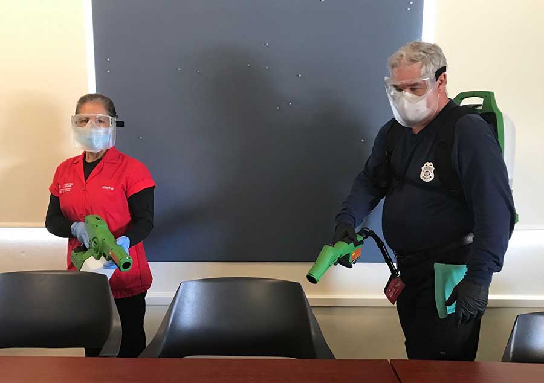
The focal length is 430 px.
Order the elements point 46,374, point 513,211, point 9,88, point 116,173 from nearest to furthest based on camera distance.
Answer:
point 46,374 → point 513,211 → point 116,173 → point 9,88

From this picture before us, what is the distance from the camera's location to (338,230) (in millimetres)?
1602

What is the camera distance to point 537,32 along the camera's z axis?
1975mm

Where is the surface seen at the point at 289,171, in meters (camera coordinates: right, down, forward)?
(0.08, -0.10, 2.07)

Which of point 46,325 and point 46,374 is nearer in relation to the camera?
point 46,374

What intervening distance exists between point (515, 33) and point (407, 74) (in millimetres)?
958

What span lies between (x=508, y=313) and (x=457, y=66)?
123cm

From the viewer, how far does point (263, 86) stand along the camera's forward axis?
80.0 inches

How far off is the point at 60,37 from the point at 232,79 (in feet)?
2.75

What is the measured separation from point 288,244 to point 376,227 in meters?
0.44

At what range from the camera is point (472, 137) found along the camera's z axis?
1.30m

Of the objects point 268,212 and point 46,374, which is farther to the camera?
point 268,212

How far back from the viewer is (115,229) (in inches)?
68.3

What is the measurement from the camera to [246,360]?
1.13 m

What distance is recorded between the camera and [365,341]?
218 cm

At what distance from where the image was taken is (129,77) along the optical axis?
2.04m

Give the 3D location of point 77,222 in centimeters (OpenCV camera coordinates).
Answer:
(-78, 12, 171)

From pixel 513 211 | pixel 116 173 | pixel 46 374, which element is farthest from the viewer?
pixel 116 173

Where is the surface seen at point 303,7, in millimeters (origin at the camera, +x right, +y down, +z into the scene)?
(144, -852, 1985)

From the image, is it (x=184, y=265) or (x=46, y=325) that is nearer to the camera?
(x=46, y=325)

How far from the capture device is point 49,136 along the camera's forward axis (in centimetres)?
210

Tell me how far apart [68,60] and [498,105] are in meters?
2.05

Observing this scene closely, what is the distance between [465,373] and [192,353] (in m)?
0.85
